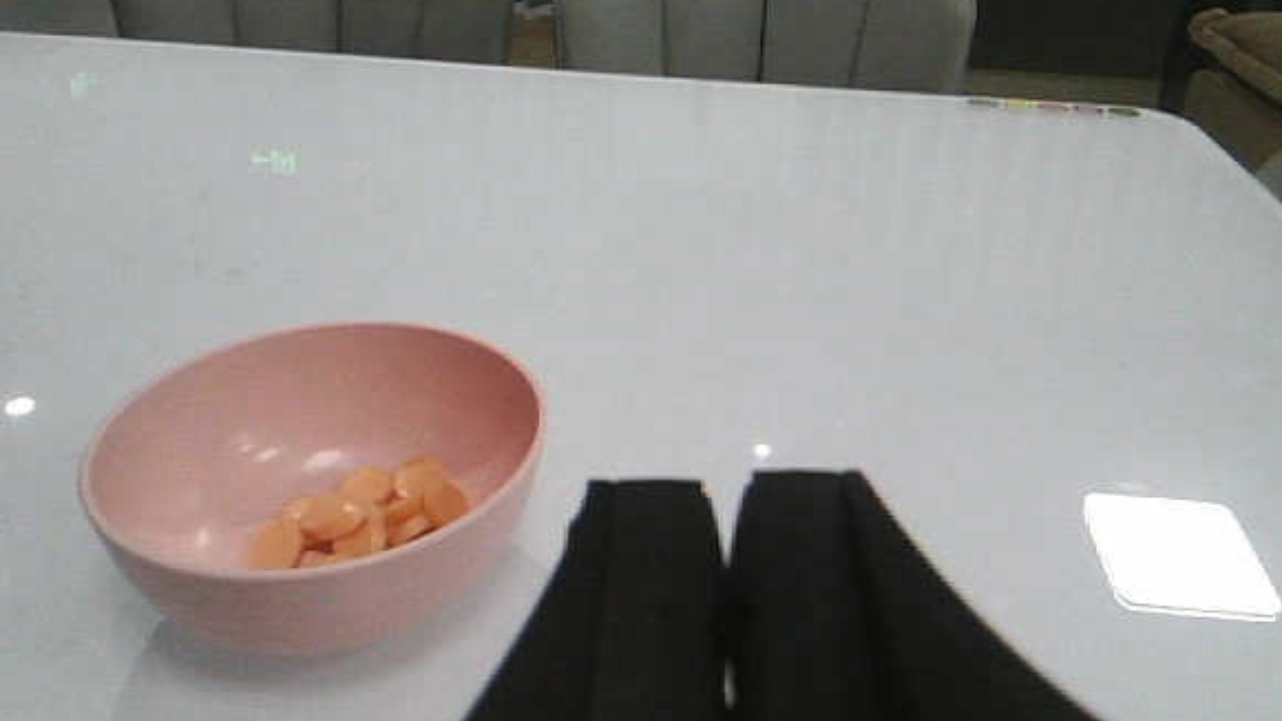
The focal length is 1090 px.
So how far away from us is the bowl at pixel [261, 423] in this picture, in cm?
approx. 36.9 centimeters
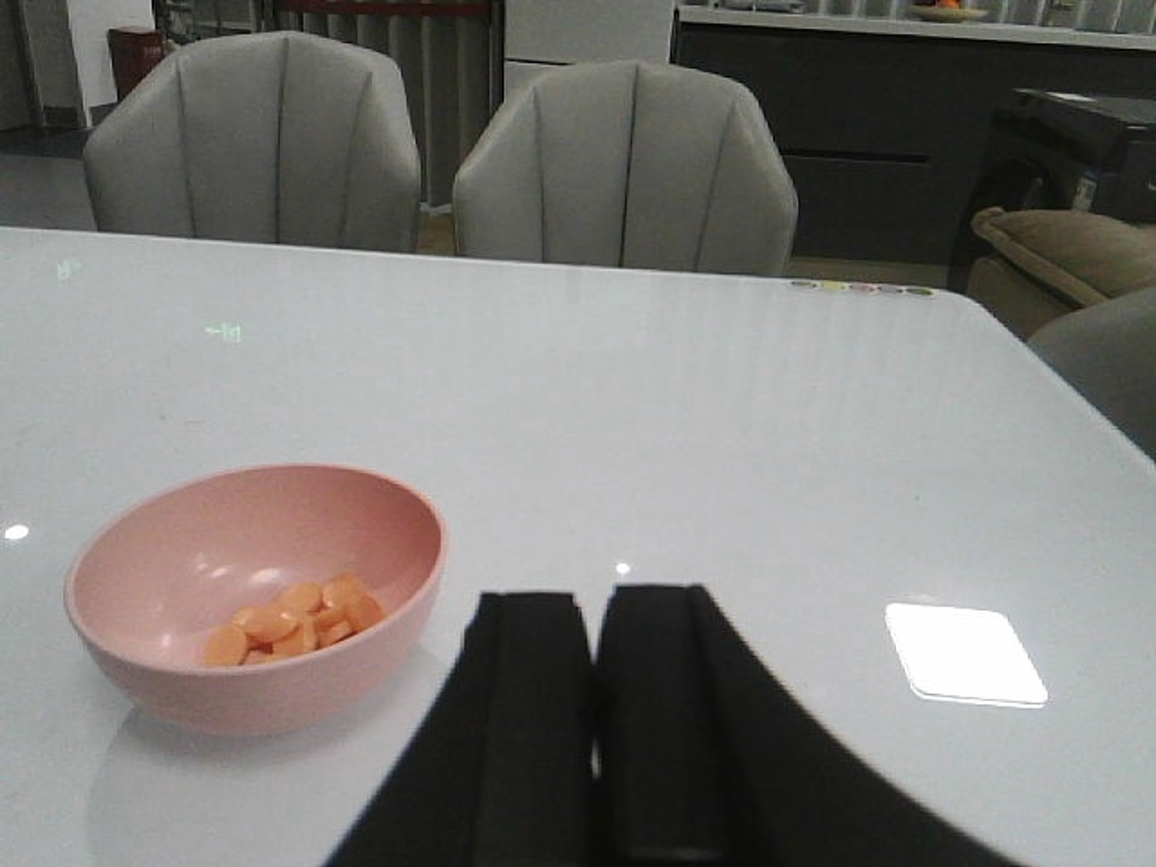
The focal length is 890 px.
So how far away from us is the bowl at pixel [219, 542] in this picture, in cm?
approx. 37.2 centimeters
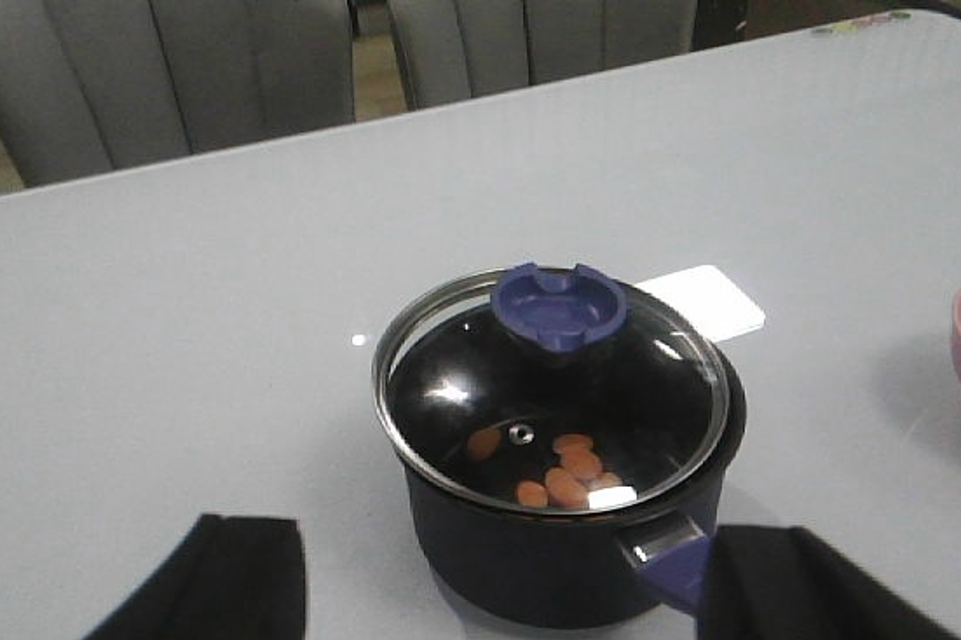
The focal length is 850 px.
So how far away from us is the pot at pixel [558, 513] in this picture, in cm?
approx. 35.1 centimeters
